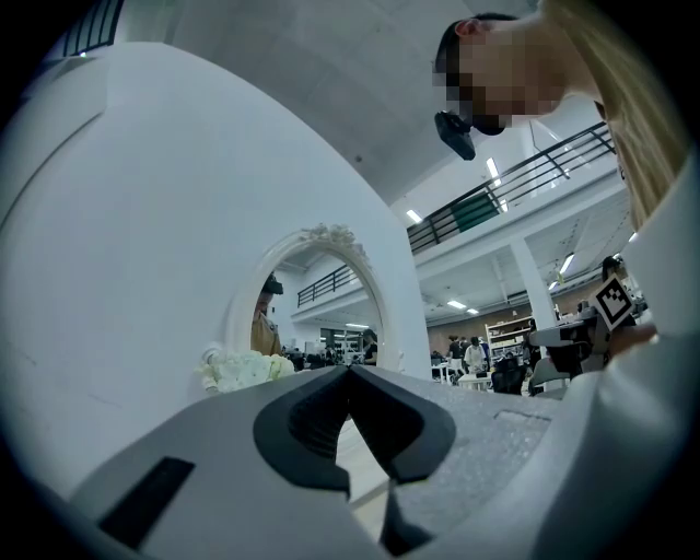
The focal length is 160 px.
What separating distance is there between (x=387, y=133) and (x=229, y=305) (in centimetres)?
478.2

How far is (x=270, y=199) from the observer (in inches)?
17.12

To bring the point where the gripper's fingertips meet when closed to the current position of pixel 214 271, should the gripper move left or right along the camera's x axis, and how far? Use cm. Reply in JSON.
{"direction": "left", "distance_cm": 28.2}

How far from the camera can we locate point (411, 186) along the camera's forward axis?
4.152 metres

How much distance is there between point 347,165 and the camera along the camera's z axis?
951mm

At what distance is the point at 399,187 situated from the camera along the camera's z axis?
428.1 cm

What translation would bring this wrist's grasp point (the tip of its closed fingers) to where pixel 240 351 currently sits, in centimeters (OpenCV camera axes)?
(-22.2, 8.5, 16.3)

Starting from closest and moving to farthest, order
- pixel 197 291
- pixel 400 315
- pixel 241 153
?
1. pixel 197 291
2. pixel 241 153
3. pixel 400 315

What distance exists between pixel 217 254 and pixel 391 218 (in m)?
1.072

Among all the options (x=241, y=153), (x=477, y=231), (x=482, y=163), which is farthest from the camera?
(x=482, y=163)

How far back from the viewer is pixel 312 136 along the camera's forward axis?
31.01 inches

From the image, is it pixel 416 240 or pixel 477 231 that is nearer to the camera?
pixel 477 231

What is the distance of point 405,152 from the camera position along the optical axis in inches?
137.16

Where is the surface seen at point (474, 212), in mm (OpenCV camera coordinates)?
(2317, -1272, 2539)

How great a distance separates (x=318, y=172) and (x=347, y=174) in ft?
0.934

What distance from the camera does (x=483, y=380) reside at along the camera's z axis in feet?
7.460

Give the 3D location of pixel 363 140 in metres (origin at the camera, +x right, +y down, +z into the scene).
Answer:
(0.342, -3.550, 3.437)

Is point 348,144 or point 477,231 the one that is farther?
point 348,144

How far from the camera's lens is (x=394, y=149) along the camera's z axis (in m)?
3.480

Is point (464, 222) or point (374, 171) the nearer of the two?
point (464, 222)

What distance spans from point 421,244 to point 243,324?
358.3 centimetres

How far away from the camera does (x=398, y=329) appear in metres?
0.668

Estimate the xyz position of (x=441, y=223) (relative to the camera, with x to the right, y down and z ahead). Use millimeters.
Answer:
(1850, -1158, 3012)

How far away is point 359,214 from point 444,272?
265.3 cm

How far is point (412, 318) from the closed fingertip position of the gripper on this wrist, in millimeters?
770

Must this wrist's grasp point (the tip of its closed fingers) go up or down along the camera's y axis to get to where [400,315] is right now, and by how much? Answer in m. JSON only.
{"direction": "down", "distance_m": 0.105}

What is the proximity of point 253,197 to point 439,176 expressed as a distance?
16.360 ft
